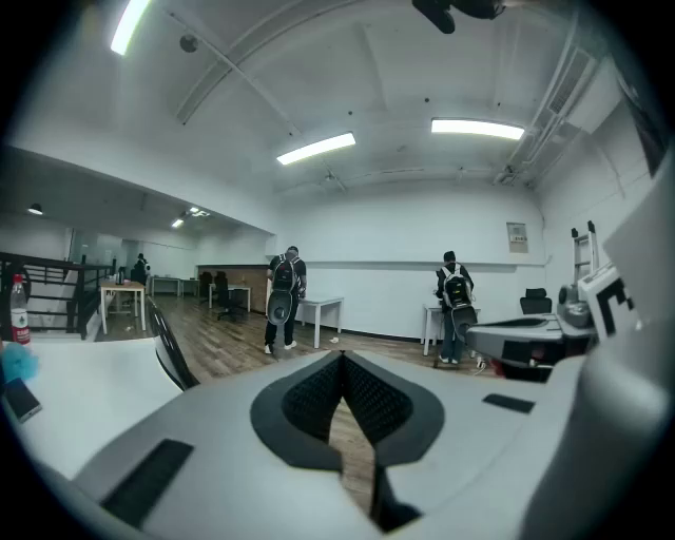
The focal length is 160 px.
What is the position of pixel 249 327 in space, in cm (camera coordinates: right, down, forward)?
(-198.8, 118.6, 309.0)

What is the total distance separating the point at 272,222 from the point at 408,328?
3.99 metres

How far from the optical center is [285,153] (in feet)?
6.66

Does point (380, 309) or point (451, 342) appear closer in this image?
point (451, 342)

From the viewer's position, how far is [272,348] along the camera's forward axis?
2146 millimetres

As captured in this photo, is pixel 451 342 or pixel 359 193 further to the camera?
pixel 359 193

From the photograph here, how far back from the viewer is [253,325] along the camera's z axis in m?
3.30

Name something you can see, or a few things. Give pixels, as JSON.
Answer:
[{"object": "folding chair", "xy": [169, 342]}]

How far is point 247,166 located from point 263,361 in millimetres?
3828

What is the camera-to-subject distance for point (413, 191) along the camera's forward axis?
287.7cm

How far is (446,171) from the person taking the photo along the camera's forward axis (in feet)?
7.81

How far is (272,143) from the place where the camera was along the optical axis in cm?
240.7

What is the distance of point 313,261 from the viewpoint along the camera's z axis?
364.6 cm

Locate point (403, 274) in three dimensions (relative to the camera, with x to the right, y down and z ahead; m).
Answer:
(1.220, 0.036, 3.009)

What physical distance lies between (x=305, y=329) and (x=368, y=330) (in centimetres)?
138.6

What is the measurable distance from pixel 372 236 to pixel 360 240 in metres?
0.28

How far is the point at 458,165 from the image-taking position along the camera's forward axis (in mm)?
2173
